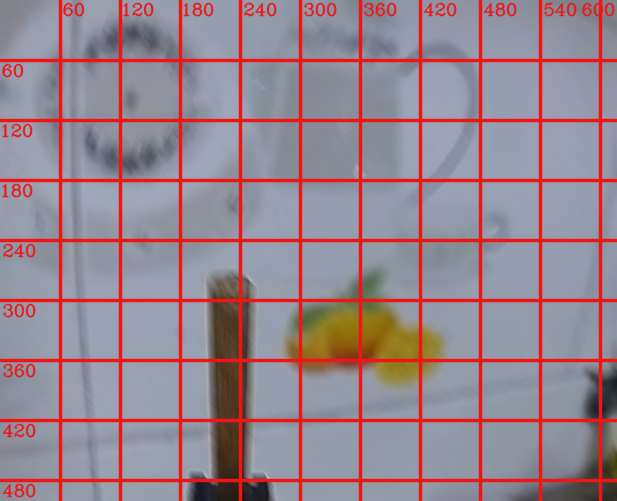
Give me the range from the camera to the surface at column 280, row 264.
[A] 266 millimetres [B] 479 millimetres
[A]
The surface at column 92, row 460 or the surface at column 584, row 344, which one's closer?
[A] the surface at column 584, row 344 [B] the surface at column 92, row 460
[B]
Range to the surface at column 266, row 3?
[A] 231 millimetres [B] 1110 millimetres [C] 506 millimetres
[A]
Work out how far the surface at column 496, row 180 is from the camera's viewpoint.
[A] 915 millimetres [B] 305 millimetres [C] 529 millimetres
[B]
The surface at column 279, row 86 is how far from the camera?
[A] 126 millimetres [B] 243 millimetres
[B]
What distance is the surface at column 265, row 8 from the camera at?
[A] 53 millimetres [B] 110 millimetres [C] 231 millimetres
[C]
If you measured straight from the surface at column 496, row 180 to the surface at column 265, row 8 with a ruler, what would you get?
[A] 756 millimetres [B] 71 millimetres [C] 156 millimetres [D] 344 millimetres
[C]
